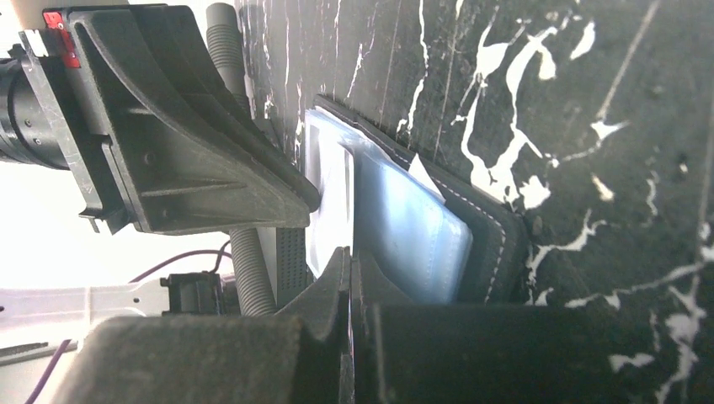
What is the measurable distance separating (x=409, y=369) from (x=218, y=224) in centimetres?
17.1

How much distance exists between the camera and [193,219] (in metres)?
0.187

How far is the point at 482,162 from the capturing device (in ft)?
0.309

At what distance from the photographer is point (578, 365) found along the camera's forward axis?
0.030 meters

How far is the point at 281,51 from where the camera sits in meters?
0.290

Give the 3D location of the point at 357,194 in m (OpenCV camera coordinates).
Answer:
(0.000, -0.004, 0.149)

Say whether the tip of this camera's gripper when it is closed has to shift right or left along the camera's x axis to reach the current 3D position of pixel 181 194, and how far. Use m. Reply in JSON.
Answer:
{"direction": "left", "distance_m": 0.087}

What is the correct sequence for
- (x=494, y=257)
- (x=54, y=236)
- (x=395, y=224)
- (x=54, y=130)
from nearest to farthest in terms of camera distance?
(x=494, y=257) < (x=395, y=224) < (x=54, y=130) < (x=54, y=236)

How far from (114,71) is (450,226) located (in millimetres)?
139

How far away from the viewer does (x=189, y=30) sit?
0.586 feet

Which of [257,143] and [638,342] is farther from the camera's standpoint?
[257,143]

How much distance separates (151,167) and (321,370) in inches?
6.23

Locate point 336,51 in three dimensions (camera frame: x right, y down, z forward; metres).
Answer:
(-0.010, -0.076, 0.179)

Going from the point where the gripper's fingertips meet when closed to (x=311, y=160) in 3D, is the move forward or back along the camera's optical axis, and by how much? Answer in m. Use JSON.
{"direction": "forward", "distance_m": 0.042}

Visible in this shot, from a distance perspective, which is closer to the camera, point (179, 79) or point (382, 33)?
point (382, 33)

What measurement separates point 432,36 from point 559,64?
0.046 meters

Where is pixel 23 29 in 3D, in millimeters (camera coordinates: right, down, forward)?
(-125, -66, 135)

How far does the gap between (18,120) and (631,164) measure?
0.769ft

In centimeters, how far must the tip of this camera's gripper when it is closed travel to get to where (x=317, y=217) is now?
4.9

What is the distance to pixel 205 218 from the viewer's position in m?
0.188

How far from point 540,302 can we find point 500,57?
0.057 meters

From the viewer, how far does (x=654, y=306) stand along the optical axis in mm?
60

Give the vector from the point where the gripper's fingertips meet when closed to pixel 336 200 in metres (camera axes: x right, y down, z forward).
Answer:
(-0.008, -0.021, 0.015)

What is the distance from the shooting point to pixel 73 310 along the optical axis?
40.6cm

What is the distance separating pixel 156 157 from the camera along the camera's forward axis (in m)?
0.171

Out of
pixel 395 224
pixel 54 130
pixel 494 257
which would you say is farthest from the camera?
pixel 54 130
